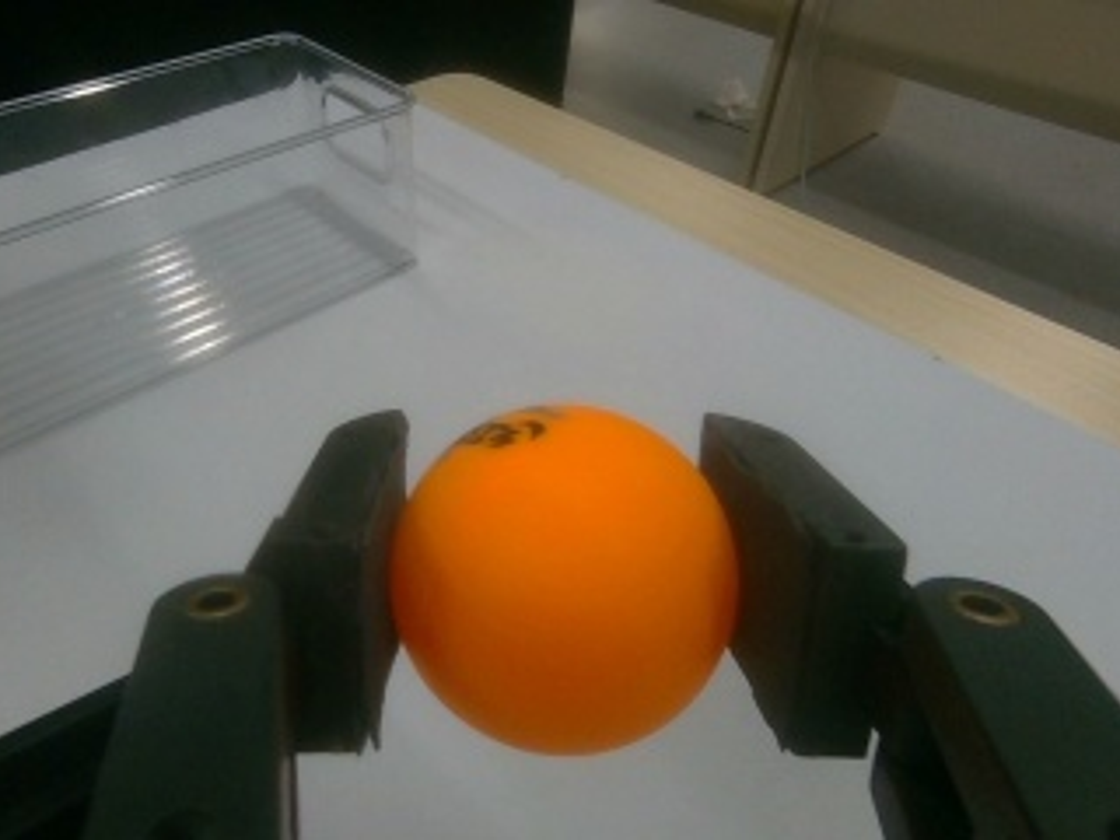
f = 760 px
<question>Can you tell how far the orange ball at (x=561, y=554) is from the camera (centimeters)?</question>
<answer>About 6.9 cm</answer>
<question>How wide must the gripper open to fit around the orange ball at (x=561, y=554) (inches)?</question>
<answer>About 1.4 in</answer>
